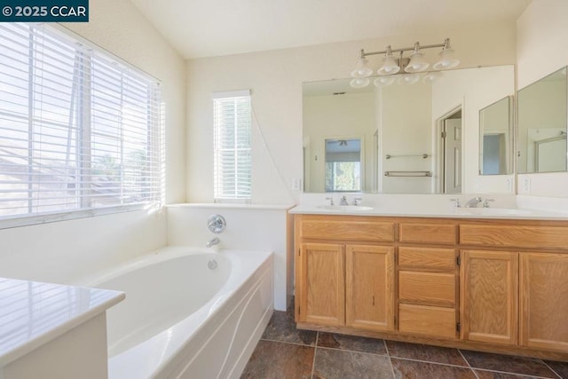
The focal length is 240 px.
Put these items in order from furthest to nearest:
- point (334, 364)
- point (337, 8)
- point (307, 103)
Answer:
1. point (307, 103)
2. point (337, 8)
3. point (334, 364)

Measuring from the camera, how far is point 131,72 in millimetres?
1904

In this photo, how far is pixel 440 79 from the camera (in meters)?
2.04

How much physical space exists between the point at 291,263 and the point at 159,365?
148 cm

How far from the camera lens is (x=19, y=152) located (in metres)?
1.24

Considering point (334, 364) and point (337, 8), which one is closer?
point (334, 364)

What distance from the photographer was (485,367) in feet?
4.71

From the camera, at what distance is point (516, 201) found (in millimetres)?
1936

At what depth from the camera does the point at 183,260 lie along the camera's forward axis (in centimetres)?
197

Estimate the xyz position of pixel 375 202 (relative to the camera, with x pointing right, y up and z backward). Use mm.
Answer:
(808, -117, -2141)

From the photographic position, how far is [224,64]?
246cm

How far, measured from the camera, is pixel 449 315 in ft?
5.02

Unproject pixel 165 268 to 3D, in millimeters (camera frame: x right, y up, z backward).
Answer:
(-911, -608, -1873)

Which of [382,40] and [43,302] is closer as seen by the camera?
[43,302]

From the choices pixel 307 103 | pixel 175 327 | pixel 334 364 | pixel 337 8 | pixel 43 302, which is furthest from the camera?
pixel 307 103

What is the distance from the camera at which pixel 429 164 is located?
207cm

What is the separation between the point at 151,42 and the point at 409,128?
2327 mm

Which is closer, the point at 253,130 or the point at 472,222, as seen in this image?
the point at 472,222

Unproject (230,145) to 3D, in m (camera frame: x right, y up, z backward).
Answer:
(-0.55, 0.45, -2.48)

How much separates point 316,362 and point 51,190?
184cm

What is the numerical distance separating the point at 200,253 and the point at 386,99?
2073 mm

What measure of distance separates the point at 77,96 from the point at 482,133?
2952 millimetres

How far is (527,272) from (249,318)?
1698 millimetres
